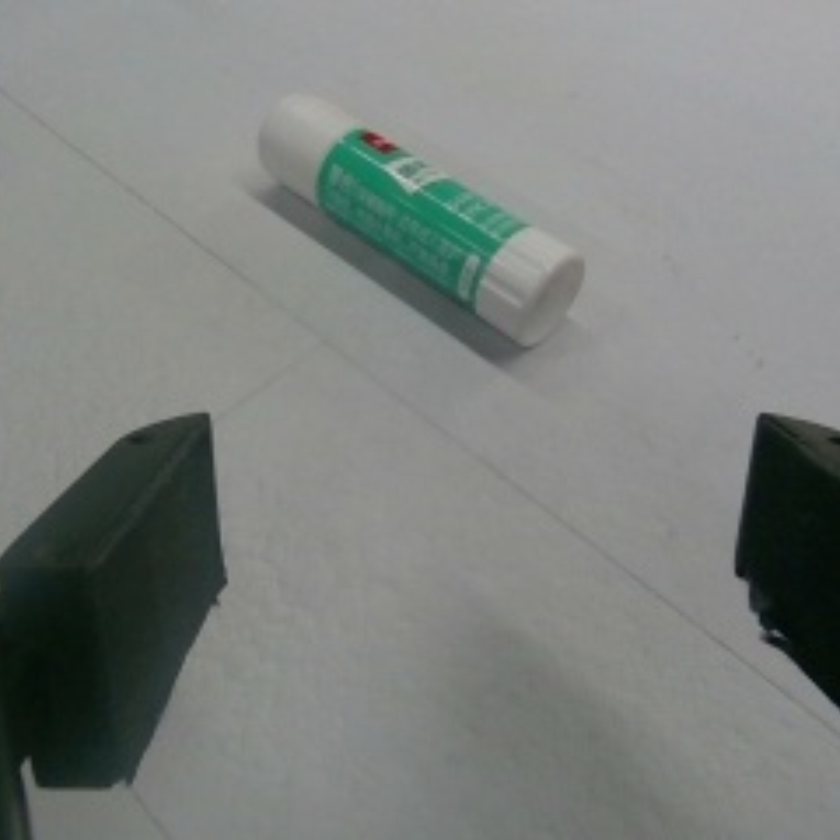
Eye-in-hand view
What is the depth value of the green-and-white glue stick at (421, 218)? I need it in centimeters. The camera is 19 centimeters from the green-and-white glue stick at (421, 218).
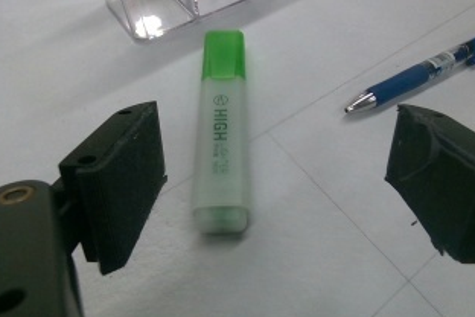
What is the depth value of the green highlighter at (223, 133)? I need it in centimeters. The camera is 15 centimeters from the green highlighter at (223, 133).
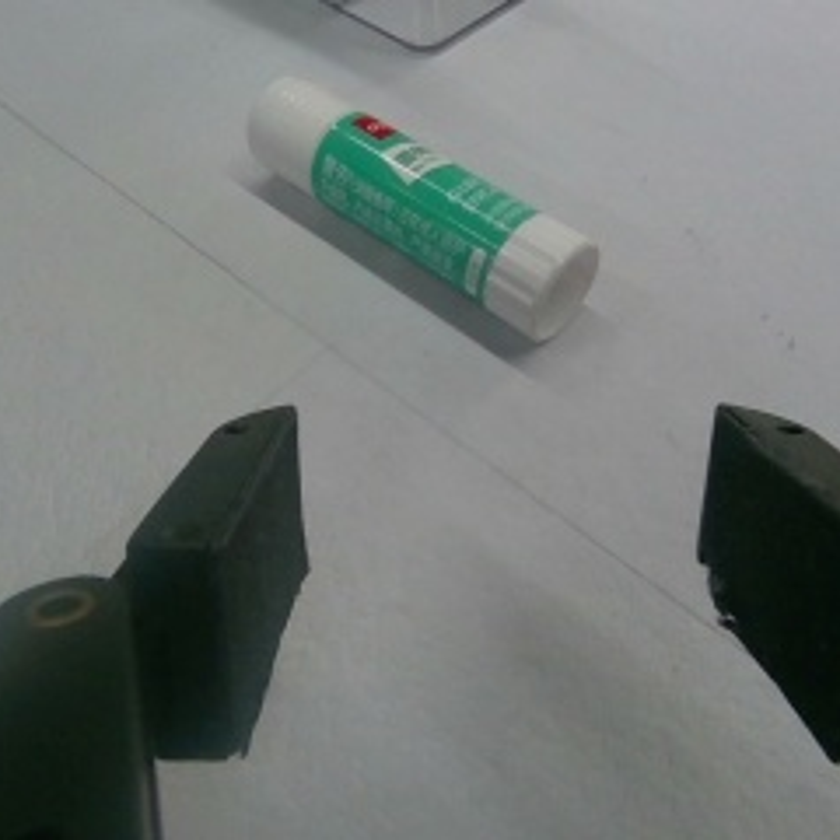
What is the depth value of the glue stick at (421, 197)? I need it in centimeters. The camera is 17 centimeters from the glue stick at (421, 197).
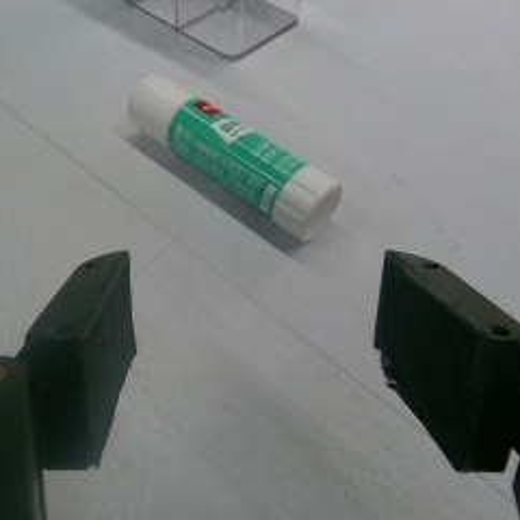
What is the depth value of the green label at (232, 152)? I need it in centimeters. The camera is 18 centimeters from the green label at (232, 152).
